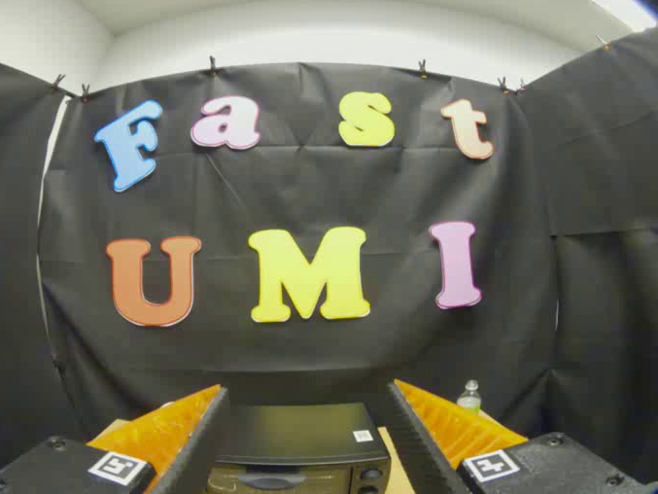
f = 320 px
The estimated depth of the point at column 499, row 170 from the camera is 104.9 cm.
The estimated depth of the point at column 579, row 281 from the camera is 87.3 cm.
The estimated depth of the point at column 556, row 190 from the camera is 100.1 cm.
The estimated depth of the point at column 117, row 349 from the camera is 76.8 cm.
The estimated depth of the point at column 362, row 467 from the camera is 37.1 cm.
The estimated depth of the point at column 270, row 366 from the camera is 83.4 cm.
